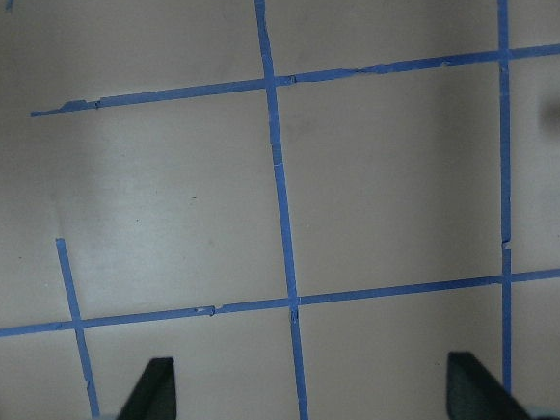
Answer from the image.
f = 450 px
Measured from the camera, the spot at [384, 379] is 53.1 cm away.
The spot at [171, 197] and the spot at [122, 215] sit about 5.7 cm from each other.
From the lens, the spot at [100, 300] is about 50.7 cm away.
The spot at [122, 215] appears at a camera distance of 48.6 cm.
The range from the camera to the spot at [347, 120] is 46.7 cm.
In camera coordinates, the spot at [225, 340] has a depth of 51.9 cm.
